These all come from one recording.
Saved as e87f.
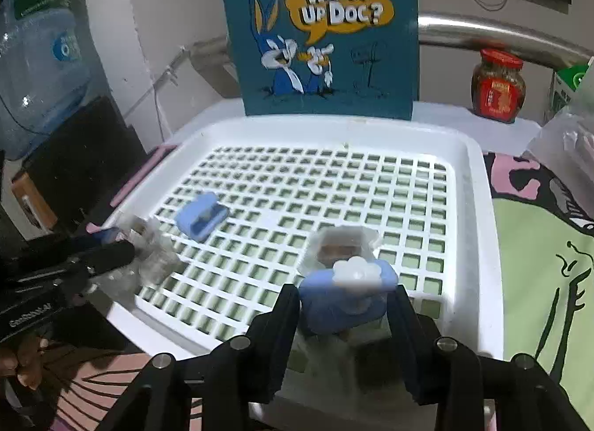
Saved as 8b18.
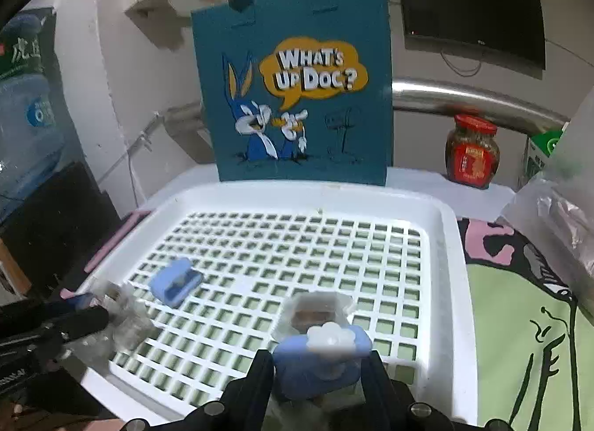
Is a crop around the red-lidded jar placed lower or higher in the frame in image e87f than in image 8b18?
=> Higher.
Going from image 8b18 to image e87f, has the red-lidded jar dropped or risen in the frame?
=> Risen.
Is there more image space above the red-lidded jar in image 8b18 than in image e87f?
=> Yes.
